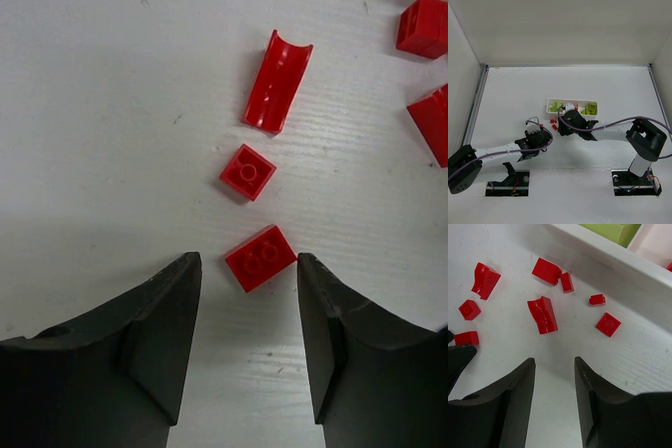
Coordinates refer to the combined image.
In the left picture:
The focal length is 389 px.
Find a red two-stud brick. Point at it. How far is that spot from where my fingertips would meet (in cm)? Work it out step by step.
Where the fingertips would meet: pixel (253, 257), depth ~ 14.9 cm
Red two-stud brick: pixel (261, 257), depth ~ 14.9 cm
Ahead = object depth - fingertip depth = 14.9 - 14.9 = 0.0 cm
Right of the fingertips ~ 0.3 cm
Down from the fingertips ~ 0.0 cm
Total distance = sqrt(ahead**2 + right**2 + down**2) = sqrt(0.0**2 + 0.3**2 + 0.0**2) = 0.3 cm
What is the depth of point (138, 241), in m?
0.149
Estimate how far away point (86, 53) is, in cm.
14.3
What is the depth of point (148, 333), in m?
0.081
